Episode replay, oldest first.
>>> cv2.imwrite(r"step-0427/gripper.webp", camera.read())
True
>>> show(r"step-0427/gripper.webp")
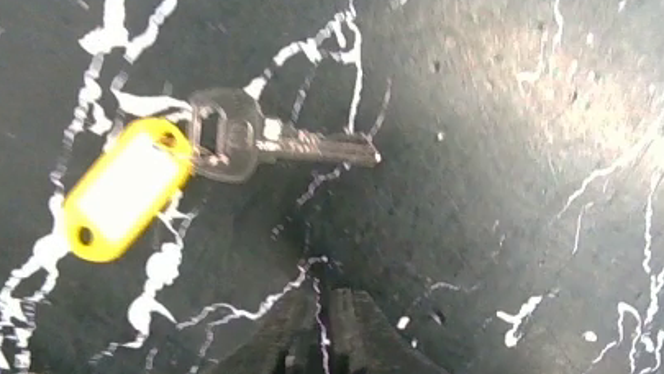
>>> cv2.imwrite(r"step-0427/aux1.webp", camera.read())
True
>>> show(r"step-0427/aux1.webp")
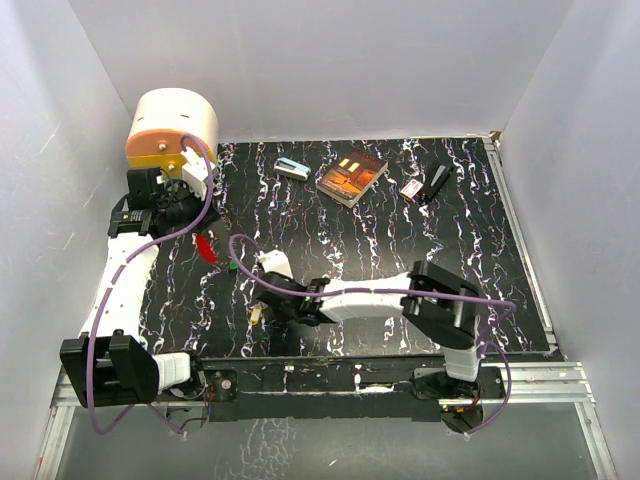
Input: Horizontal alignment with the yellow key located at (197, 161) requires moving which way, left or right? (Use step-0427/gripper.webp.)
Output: I'm going with left.
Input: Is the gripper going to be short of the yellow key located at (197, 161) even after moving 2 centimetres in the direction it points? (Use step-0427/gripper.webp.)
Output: Yes
